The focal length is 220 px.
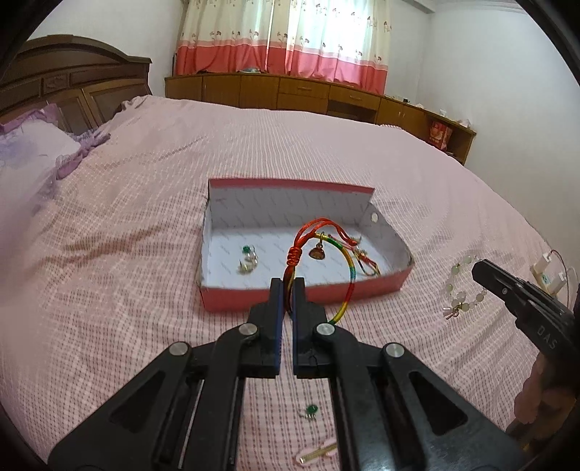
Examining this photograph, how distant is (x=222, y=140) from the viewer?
0.66 meters

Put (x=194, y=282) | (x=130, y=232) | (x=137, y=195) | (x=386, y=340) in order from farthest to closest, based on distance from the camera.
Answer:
(x=137, y=195) > (x=130, y=232) > (x=194, y=282) > (x=386, y=340)

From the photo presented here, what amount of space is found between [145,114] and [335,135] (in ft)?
2.68

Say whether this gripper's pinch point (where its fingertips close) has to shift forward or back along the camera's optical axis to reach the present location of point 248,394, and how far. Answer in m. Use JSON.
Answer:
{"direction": "forward", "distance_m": 0.029}

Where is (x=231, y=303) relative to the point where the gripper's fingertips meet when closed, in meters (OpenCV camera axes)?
(-0.056, 0.039, 0.087)

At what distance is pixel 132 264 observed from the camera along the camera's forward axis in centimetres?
25.3

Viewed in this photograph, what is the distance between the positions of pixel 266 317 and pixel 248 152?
0.58 meters

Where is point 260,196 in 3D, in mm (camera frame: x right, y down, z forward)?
(-38, -53, 328)

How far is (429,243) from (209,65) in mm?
2371

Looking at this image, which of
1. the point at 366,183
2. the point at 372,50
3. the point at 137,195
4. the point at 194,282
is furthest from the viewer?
the point at 372,50

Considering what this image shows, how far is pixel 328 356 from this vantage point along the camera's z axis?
6.6 cm

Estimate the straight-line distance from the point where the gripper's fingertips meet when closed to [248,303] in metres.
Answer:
0.11

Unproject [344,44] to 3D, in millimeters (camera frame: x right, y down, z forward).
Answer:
(675, -2157, 1820)

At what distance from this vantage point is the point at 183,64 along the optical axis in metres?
1.58

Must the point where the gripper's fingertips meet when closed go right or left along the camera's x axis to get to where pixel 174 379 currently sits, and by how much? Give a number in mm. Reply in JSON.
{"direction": "left", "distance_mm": 33}

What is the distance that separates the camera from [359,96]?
1.95 meters

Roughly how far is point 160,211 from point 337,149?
0.58 m

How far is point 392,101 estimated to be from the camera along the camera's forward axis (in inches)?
76.15

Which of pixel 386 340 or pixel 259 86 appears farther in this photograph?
pixel 259 86

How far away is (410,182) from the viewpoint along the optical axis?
585 mm

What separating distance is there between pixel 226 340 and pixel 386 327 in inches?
9.12

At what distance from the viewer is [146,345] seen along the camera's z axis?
17.0cm

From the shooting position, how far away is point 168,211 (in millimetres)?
337

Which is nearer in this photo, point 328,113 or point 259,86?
point 259,86

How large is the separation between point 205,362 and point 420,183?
0.72 m

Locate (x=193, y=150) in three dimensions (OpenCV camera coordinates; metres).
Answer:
(-0.267, -0.233, 0.571)

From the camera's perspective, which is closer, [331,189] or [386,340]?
[386,340]
